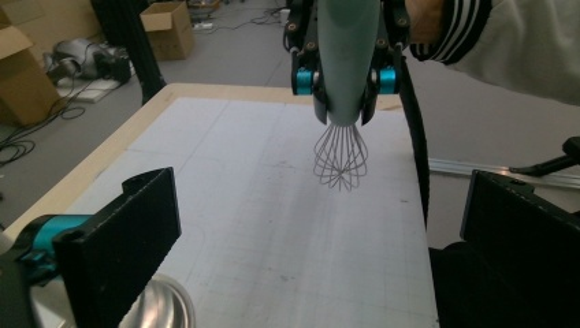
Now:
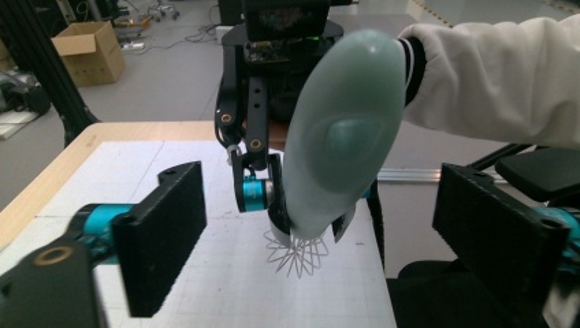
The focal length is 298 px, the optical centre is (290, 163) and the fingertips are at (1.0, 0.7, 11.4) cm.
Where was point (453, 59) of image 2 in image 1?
[521, 6]
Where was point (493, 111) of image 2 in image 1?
[561, 65]
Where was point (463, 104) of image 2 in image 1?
[526, 55]
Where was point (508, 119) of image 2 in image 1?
[577, 75]
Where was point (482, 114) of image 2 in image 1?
[548, 67]
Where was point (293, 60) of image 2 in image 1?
out of view
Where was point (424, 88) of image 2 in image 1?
[486, 34]
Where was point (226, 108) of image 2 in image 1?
[293, 19]
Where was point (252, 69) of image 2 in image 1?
out of view
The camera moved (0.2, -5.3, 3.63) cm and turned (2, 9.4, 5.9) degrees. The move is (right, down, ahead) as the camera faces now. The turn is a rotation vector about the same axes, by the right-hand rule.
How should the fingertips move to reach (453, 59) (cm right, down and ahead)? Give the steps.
Match in image 1: (521, 6)
Lens distortion: small
With the camera's turn undone = (521, 6) rotated by (-2, -9.4, -5.9) degrees = (434, 16)
Shift in y = 16 − 59 = -43 px
Pixels from centre = 16 − 163 = -147 px
Depth = (focal length × move down − pixels from centre × move ahead) ÷ shift = (298 × (-5.3) − (-147) × 3.63) ÷ (-43) = (-1579.4 − (-533.61)) ÷ (-43) = -1045.79 ÷ (-43) = 24.3 cm
Right of the camera ≈ 13.4 cm
Down from the camera ≈ -8.7 cm
Offset = (right, down, depth) − fingertips = (13.4, -8.7, 24.3) − (1.0, 0.7, 11.4) = (12.4, -9.4, 12.9) cm
Between the fingers? no
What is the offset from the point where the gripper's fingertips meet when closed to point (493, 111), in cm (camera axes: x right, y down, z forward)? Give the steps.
Match in image 1: (561, 65)
Lens distortion: small
With the camera's turn undone = (561, 65) rotated by (-2, -9.4, -5.9) degrees = (471, 66)
Shift in y = 66 − 111 = -45 px
Pixels from centre = 66 − 163 = -97 px
Depth = (focal length × move down − pixels from centre × move ahead) ÷ shift = (298 × (-5.3) − (-97) × 3.63) ÷ (-45) = (-1579.4 − (-352.11)) ÷ (-45) = -1227.29 ÷ (-45) = 27.3 cm
Right of the camera ≈ 18.8 cm
Down from the camera ≈ -4.9 cm
Offset = (right, down, depth) − fingertips = (18.8, -4.9, 27.3) − (1.0, 0.7, 11.4) = (17.8, -5.6, 15.9) cm
Between the fingers? no
